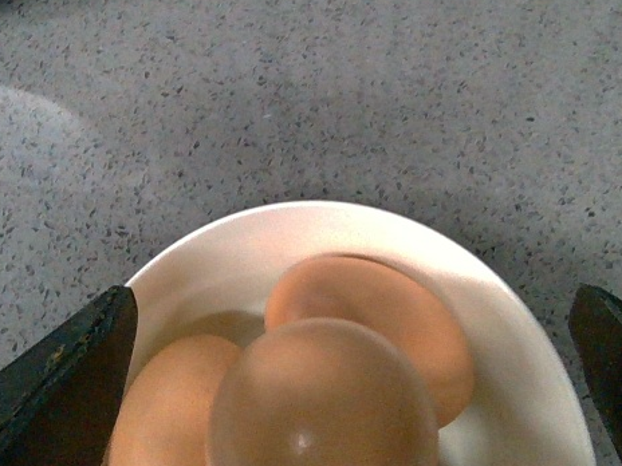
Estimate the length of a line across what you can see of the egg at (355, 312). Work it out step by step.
Physical span ≈ 5.3 cm
Endpoints: (285, 273), (473, 379)
Apparent span = √((473 − 285)² + (379 − 273)²) = 216 px
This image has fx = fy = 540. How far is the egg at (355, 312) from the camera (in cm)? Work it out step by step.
Depth = focal length × physical span ÷ apparent span = 540 × 5.3 ÷ 216 = 13.2 cm
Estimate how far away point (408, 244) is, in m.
0.132
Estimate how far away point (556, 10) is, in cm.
23.0
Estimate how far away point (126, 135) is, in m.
0.216
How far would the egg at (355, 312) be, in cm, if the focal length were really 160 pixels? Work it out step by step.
Depth = focal length × physical span ÷ apparent span = 160 × 5.3 ÷ 216 = 3.9 cm
